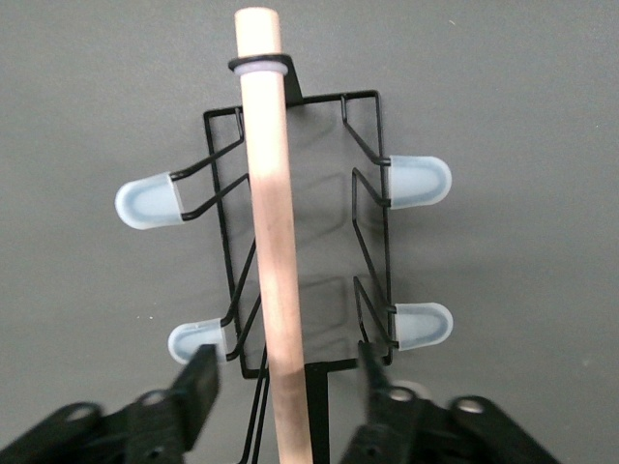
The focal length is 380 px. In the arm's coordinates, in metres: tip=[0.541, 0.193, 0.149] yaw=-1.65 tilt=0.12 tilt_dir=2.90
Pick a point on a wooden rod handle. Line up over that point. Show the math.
Wooden rod handle: pixel (256, 23)
Where the gripper would land: (288, 377)
Gap right in the picture ≈ -0.003 m
Gap up in the picture ≈ 0.133 m
Picture right, in the arm's axes = (cos(yaw), sin(yaw)) = (cos(-1.65), sin(-1.65)) = (-0.079, -0.997)
Picture up, in the arm's axes = (-sin(yaw), cos(yaw)) = (0.997, -0.079)
Move = gap right × picture right + gap up × picture up = -0.003 × (-0.079, -0.997) + 0.133 × (0.997, -0.079) = (0.133, -0.008) m
Goal = tip + move = (0.541, 0.193) + (0.133, -0.008) = (0.674, 0.185) m
Distance to move = √(0.133² + (-0.008)²) = 0.133 m
Lined up before moving (within 0.02 m)? 0.133 ≥ 0.02, so no
